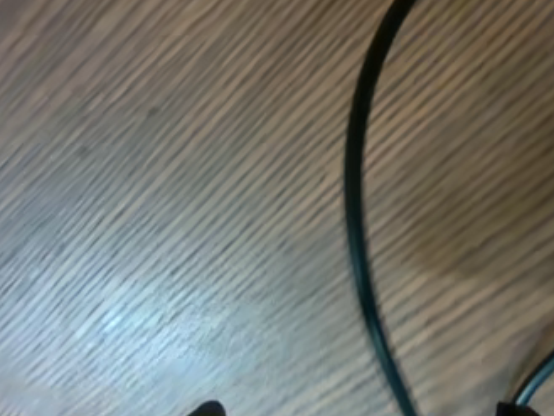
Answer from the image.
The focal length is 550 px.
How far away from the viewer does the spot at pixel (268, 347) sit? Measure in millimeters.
145 millimeters.
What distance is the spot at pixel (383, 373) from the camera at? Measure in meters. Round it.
0.13 meters.
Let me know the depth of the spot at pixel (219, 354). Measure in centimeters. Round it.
15 centimeters.
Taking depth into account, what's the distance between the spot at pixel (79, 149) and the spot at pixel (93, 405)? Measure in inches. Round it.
3 inches.
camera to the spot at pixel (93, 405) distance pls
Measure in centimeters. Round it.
17 centimeters.
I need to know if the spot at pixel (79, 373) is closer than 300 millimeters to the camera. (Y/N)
Y.
